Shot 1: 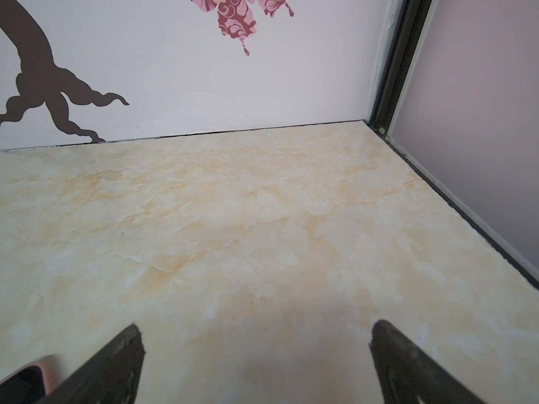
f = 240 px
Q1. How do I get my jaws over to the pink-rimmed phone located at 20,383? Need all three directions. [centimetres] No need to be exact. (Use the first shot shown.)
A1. Left: 15 cm, down: 9 cm and forward: 3 cm

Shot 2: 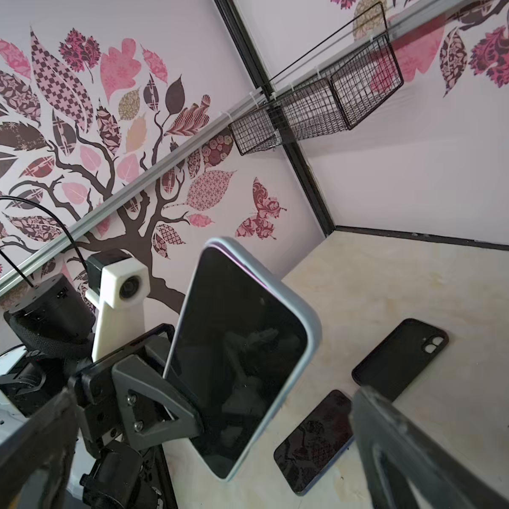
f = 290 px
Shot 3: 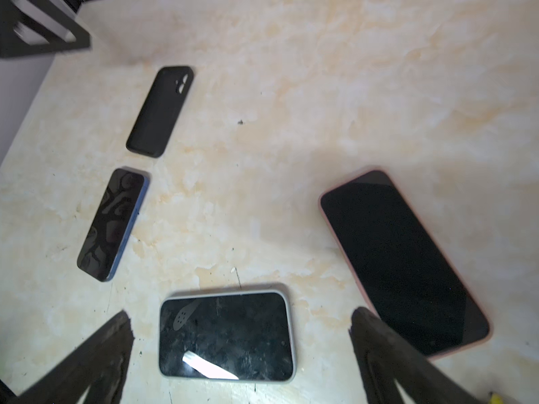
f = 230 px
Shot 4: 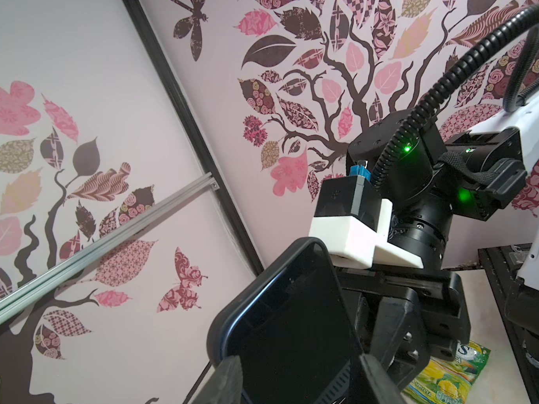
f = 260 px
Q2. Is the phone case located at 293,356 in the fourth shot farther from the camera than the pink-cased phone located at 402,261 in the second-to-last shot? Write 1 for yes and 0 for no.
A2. 0

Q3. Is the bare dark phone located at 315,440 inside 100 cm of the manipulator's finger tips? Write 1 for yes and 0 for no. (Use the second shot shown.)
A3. 1

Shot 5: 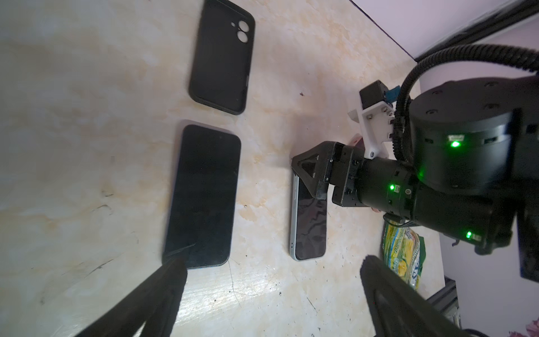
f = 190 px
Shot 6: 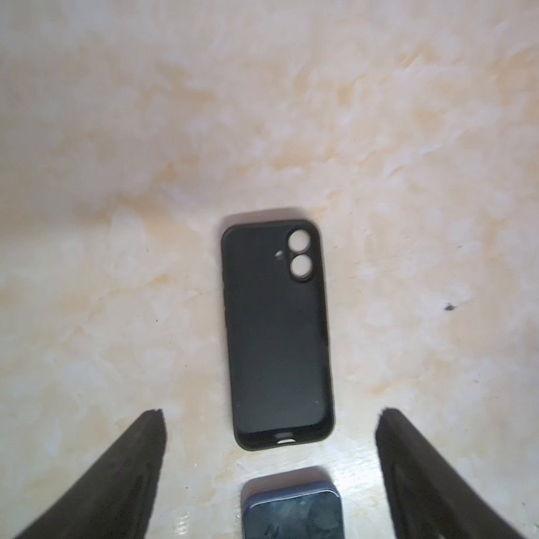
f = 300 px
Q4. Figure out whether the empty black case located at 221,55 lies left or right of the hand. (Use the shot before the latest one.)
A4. Left

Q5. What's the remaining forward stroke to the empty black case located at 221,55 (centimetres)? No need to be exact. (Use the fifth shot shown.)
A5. About 23 cm

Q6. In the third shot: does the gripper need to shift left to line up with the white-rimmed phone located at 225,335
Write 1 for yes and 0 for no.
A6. 1

